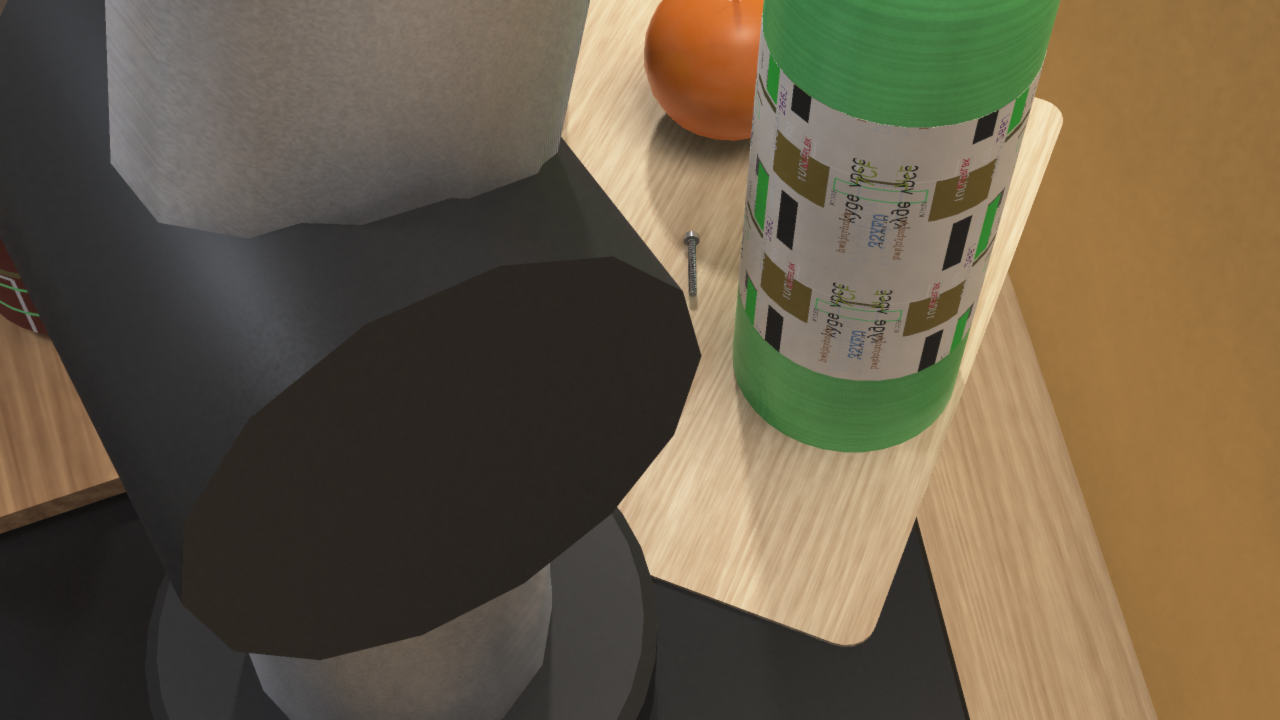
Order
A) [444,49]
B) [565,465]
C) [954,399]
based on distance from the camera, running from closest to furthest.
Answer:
[444,49]
[565,465]
[954,399]

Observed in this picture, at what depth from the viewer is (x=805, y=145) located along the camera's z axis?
1.471 ft

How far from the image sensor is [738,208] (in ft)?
2.00

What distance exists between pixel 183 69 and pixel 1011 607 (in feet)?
3.83

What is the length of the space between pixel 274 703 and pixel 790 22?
0.23 m

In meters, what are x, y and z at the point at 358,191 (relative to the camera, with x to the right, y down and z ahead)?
(-0.047, -0.028, 0.279)

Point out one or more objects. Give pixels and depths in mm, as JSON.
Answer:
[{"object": "bolt", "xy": [691, 244], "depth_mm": 595}]

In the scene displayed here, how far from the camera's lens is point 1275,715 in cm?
108.6

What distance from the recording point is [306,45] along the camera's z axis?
0.845 feet

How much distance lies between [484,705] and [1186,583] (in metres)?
0.88

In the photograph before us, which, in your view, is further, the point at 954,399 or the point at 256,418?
the point at 954,399

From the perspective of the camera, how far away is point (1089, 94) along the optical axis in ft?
4.28

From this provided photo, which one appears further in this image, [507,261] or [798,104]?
[798,104]

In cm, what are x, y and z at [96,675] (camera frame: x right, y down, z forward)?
(-16.2, 9.4, 50.1)

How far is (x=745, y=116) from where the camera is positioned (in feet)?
1.97

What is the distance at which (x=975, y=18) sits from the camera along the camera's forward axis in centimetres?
40.0

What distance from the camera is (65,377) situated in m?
0.55

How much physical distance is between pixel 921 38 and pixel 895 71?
0.041 ft
